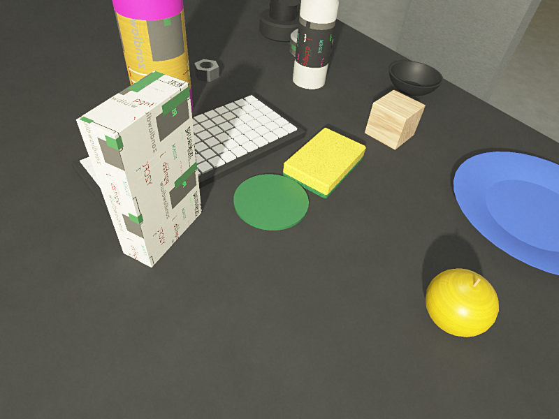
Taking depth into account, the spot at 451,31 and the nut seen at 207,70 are 1480 mm apart.
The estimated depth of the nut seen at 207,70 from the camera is 685 mm.
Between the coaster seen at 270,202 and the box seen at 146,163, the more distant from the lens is the coaster.
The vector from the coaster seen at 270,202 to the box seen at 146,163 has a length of 191 mm.
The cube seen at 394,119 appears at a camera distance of 577 mm.
